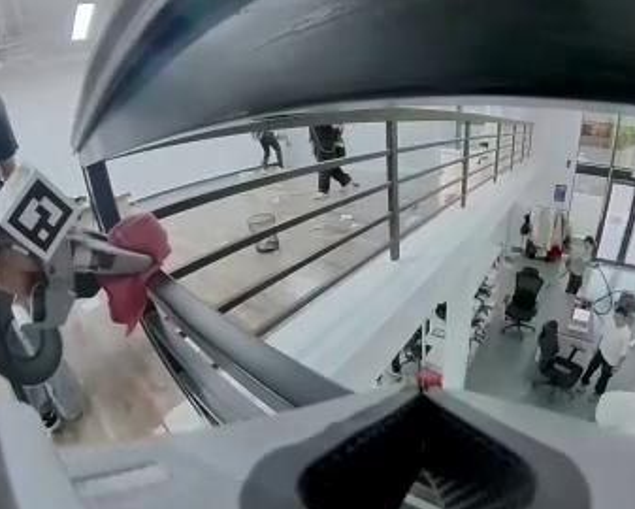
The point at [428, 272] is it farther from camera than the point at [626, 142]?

no

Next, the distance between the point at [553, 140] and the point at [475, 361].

Looks like 551 cm.

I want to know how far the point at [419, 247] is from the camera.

180 cm, roughly.

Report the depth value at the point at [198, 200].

Looks like 86 cm.

